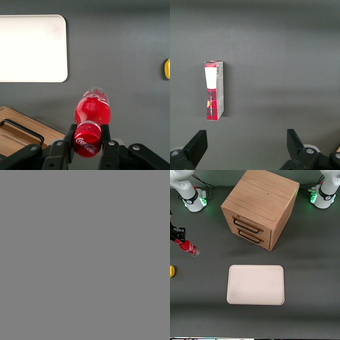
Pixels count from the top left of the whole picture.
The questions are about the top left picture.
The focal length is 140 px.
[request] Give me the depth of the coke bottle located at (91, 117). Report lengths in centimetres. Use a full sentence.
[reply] The camera sees the coke bottle located at (91, 117) at a depth of 16.8 centimetres.
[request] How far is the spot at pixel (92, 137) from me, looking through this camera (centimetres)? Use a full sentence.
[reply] The camera is separated from the spot at pixel (92, 137) by 12.7 centimetres.
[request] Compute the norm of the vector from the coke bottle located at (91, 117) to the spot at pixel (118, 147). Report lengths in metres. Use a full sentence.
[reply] distance from the coke bottle located at (91, 117) to the spot at pixel (118, 147) is roughly 0.069 metres
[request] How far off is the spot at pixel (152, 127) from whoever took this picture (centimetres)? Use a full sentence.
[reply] In camera coordinates, the spot at pixel (152, 127) has a depth of 61.1 centimetres.
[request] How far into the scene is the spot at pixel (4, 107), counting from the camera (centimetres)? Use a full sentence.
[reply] Seen from the camera, the spot at pixel (4, 107) lies at a depth of 64.6 centimetres.
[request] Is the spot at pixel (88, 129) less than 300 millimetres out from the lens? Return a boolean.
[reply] True
